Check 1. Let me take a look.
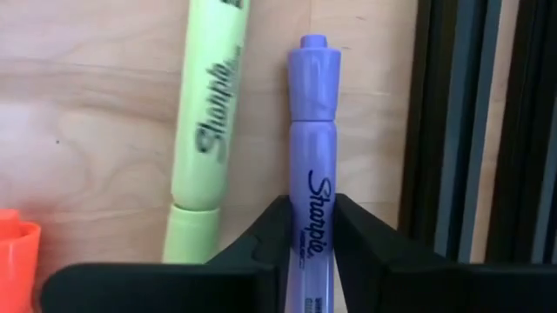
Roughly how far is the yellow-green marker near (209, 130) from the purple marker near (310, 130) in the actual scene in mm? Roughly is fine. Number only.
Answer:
31
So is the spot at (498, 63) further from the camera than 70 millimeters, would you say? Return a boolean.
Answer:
true
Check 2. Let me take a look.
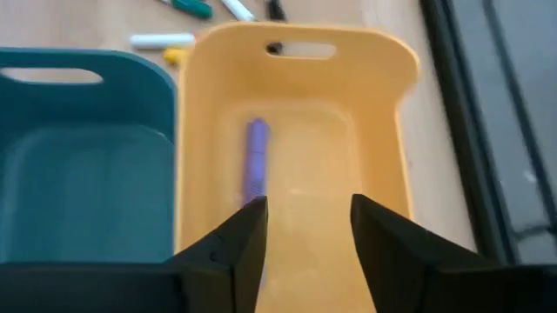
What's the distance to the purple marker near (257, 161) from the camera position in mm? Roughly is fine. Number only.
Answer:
214
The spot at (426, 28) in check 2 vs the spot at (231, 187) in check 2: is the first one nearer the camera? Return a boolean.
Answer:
false
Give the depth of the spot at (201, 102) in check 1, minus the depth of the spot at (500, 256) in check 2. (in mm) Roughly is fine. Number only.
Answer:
-140
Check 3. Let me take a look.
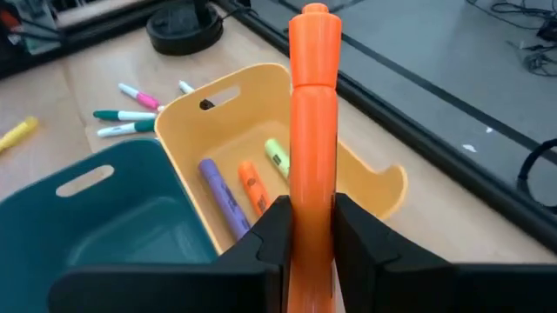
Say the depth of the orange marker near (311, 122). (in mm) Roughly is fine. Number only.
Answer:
91
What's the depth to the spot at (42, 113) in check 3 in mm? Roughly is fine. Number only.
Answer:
405
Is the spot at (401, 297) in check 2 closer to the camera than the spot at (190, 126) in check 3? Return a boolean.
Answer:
true
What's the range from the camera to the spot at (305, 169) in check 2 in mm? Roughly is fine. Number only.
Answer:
223
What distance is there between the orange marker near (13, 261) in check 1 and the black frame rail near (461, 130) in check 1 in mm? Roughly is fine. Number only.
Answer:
153
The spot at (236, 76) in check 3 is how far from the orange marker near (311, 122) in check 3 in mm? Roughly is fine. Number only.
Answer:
218
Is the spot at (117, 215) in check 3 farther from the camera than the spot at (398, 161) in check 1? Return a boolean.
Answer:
true
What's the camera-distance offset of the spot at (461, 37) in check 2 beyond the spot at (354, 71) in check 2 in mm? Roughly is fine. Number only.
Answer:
74
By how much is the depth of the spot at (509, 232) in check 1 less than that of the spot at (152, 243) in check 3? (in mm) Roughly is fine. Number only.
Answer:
144
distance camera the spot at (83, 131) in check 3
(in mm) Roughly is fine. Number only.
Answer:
375
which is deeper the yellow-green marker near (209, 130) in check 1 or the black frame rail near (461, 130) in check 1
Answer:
black frame rail
